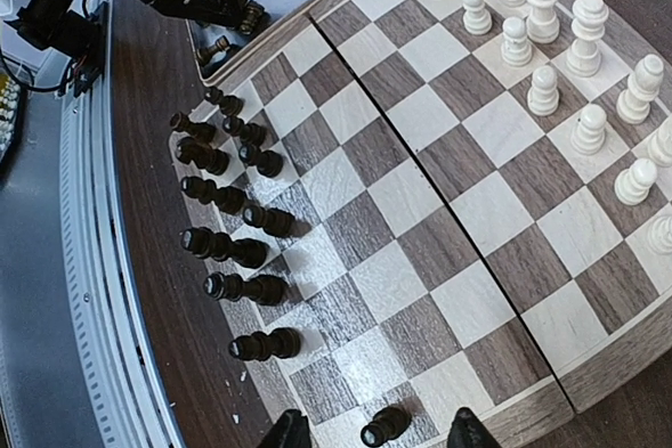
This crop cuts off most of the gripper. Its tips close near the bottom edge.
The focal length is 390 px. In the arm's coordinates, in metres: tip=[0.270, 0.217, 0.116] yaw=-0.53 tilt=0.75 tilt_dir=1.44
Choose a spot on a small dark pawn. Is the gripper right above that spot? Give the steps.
Small dark pawn: pixel (389, 424)
Where the gripper would land: (438, 380)
Offset right in the image ≈ -0.019 m
Offset up in the image ≈ -0.018 m
Image right, in the arm's axes = (cos(yaw), sin(yaw)) = (cos(-0.53), sin(-0.53)) = (0.863, -0.506)
Image up, in the arm's axes = (-sin(yaw), cos(yaw)) = (0.506, 0.863)
Move = offset right × image right + offset up × image up = -0.019 × (0.863, -0.506) + (-0.018) × (0.506, 0.863) = (-0.026, -0.006) m
New position = tip + move = (0.270, 0.217) + (-0.026, -0.006) = (0.244, 0.211) m
Length of the move = √((-0.026)² + (-0.006)²) = 0.027 m
Lined up (within 0.02 m)? 0.027 ≥ 0.02, so no
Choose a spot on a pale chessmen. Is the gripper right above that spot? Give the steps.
Pale chessmen: pixel (647, 76)
Where the gripper would land: (438, 380)
Offset right in the image ≈ 0.104 m
Offset up in the image ≈ 0.113 m
Image right, in the arm's axes = (cos(yaw), sin(yaw)) = (cos(-0.53), sin(-0.53)) = (0.863, -0.506)
Image up, in the arm's axes = (-sin(yaw), cos(yaw)) = (0.506, 0.863)
Move = offset right × image right + offset up × image up = 0.104 × (0.863, -0.506) + 0.113 × (0.506, 0.863) = (0.147, 0.045) m
New position = tip + move = (0.270, 0.217) + (0.147, 0.045) = (0.417, 0.262) m
Length of the move = √(0.147² + 0.045²) = 0.154 m
Lined up (within 0.02 m)? 0.154 ≥ 0.02, so no
